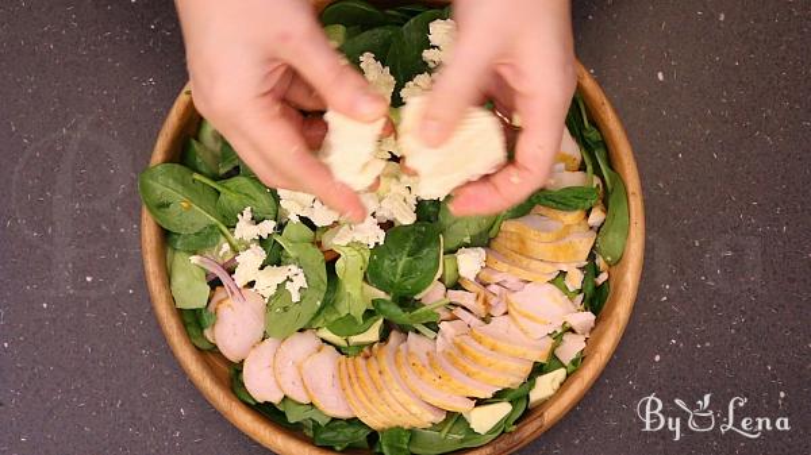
* **camera depth of the piece of cheese in hand at (453, 153):** 80 cm
* **the piece of cheese in hand at (453, 153) width:** 5 cm
* **the crumbled feta cheese at (306, 208) camera distance:** 91 cm
* **the sliced red onion at (219, 274) camera depth:** 93 cm
* **the crumbled feta cheese at (306, 208) overall length:** 4 cm
